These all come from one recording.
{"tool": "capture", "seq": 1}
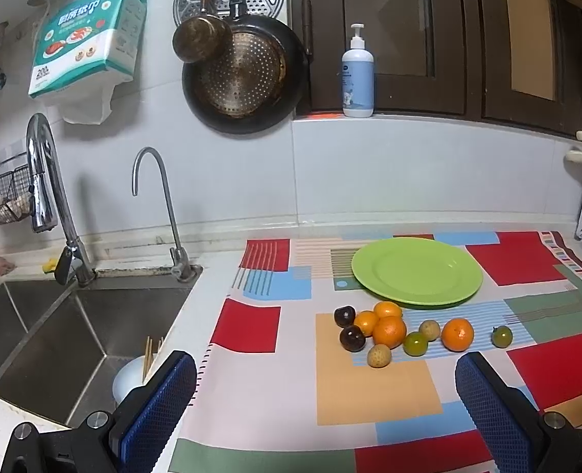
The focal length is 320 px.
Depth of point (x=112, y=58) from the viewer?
around 408 millimeters

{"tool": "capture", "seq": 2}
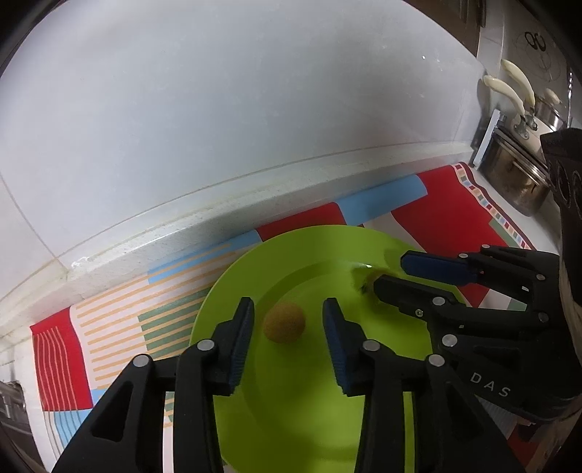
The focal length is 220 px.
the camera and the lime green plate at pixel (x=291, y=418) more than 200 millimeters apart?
no

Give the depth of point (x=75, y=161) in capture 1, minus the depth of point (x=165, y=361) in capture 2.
524 millimeters

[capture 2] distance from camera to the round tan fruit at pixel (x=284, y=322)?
around 135 millimeters

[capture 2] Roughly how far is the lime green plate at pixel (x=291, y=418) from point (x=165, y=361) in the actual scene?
around 90 millimeters

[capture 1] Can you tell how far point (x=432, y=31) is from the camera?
around 508 millimeters

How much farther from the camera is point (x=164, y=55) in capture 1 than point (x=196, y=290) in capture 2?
336 millimeters

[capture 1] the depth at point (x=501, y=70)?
around 514 millimeters

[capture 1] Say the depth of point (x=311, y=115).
around 589 millimeters

